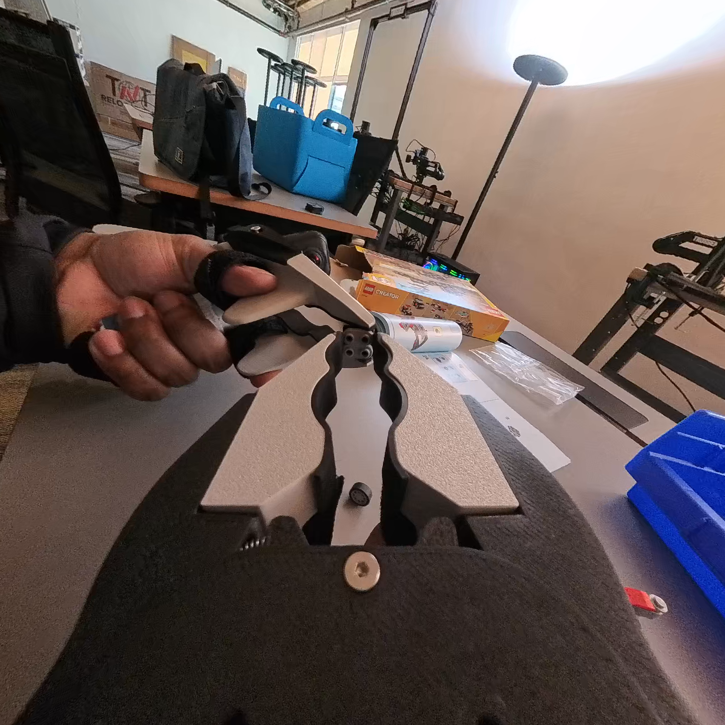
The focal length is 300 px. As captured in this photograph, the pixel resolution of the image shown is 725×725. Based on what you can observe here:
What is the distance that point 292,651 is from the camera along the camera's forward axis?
0.138 ft

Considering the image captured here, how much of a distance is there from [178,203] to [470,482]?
1.204 meters

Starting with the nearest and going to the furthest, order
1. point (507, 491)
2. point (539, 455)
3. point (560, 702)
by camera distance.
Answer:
point (560, 702) < point (507, 491) < point (539, 455)

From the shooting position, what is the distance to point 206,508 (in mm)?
63

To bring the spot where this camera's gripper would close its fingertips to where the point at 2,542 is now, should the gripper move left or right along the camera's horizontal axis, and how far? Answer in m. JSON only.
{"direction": "left", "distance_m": 0.156}

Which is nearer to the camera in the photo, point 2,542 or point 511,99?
point 2,542

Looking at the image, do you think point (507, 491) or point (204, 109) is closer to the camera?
point (507, 491)

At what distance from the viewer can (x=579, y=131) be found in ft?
7.581

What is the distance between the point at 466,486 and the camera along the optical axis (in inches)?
2.70

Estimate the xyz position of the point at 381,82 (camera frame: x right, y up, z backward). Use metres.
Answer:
(0.253, 3.710, -4.030)

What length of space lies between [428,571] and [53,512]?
0.629 feet

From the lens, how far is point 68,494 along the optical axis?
0.155 meters

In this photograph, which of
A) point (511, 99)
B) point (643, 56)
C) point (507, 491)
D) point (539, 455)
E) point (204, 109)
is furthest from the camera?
point (511, 99)

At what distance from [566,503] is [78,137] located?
1.502 m

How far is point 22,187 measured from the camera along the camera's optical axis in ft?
3.773

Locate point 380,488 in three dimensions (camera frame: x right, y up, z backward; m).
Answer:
(0.013, -0.090, -0.216)

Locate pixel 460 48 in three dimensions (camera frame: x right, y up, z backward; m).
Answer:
(0.989, 3.182, -3.082)

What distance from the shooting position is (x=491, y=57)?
282.8 cm

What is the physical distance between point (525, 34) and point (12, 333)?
3.969m

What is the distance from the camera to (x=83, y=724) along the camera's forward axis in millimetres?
36

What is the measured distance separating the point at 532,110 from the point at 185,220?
3.062m

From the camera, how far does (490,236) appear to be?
116.57 inches

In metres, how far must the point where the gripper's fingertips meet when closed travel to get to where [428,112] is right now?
4.429

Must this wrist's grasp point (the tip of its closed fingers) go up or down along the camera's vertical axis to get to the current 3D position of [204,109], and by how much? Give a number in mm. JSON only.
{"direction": "up", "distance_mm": 607}

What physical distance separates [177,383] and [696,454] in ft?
1.395

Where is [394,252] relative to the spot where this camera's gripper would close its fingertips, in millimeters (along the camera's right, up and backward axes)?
(303, 1028, -2718)
